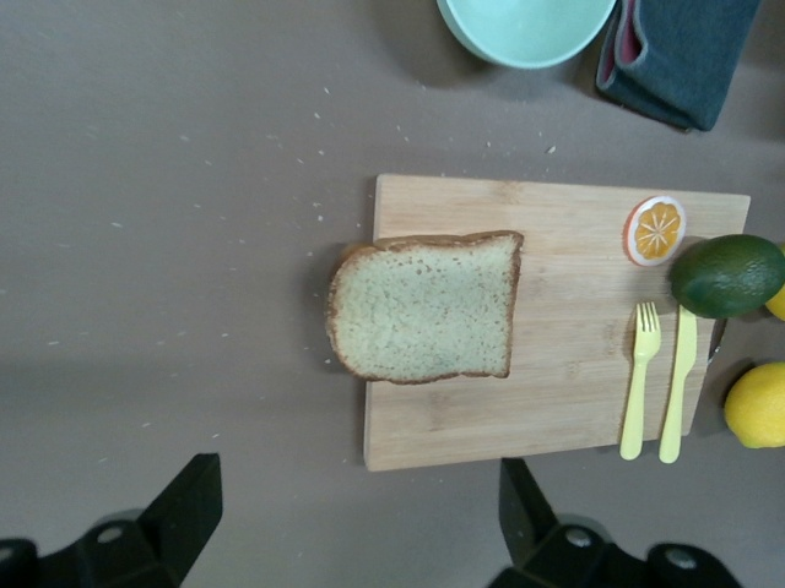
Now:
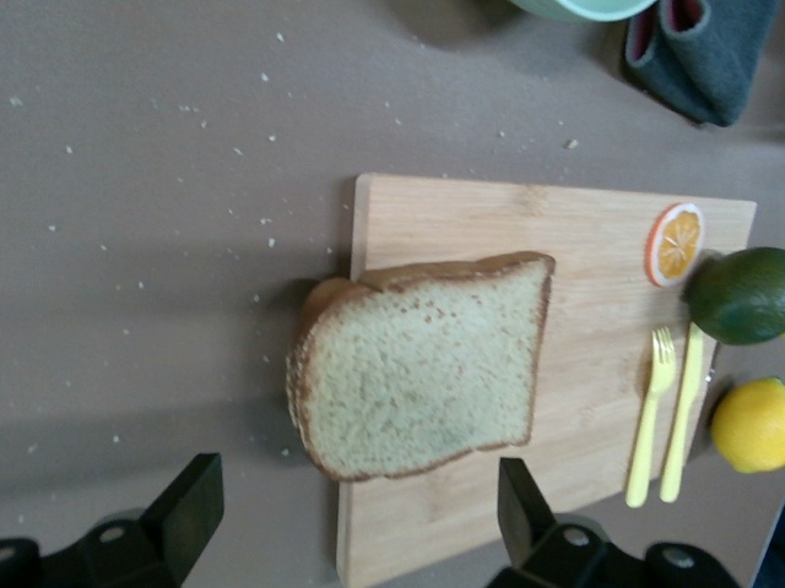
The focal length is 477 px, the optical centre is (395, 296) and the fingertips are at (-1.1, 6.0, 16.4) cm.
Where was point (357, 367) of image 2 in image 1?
[368, 300]
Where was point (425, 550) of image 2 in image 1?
[428, 452]
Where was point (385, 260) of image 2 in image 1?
[393, 232]
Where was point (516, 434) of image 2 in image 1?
[496, 367]
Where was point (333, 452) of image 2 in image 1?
[352, 356]
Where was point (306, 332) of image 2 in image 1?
[334, 273]
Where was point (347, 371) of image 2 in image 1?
[361, 302]
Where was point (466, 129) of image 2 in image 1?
[459, 142]
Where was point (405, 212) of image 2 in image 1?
[407, 199]
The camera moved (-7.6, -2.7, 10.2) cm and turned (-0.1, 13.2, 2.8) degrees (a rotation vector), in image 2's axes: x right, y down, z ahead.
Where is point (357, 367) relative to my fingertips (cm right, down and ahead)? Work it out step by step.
In image 1: (368, 300)
Lens distortion: small
Corrected for the turn = (368, 300) rotated by (0.1, -13.2, -2.8) degrees = (255, 303)
Disparity in x = 255 − 357 = -102 px
Pixels from centre = 255 − 395 = -140 px
Depth = (focal length × move right − pixels from centre × move ahead) / disparity = (477 × (-7.6) − (-140) × 10.2) / (-102) = (-3625.2 − (-1428)) / (-102) = -2197.2 / (-102) = 21.5 cm
Right of the camera = (x − centre x) × depth / focal length = (357 − 395) × 21.5 / 477 = -1.7 cm
Down from the camera = (y − centre y) × depth / focal length = (367 − 296) × 21.5 / 477 = 3.2 cm
Offset = (right, down, depth) − fingertips = (-1.7, 3.2, 21.5) − (-1.1, 6.0, 16.4) = (-0.6, -2.8, 5.1) cm
Would the fingertips close on that exact spot? no
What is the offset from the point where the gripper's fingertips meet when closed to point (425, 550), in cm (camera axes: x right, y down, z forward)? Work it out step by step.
In image 1: (428, 452)
Lens distortion: small
Corrected for the turn = (428, 452) rotated by (0.1, -13.2, -2.8) degrees = (325, 453)
Disparity in x = 325 − 425 = -100 px
Pixels from centre = 325 − 395 = -70 px
Depth = (focal length × move right − pixels from centre × move ahead) / disparity = (477 × (-7.6) − (-70) × 10.2) / (-100) = (-3625.2 − (-714)) / (-100) = -2911.2 / (-100) = 29.1 cm
Right of the camera ≈ 1.8 cm
Down from the camera ≈ 15.7 cm
Offset = (right, down, depth) − fingertips = (1.8, 15.7, 29.1) − (-1.1, 6.0, 16.4) = (2.9, 9.7, 12.7) cm
Would the fingertips close on that exact spot? no
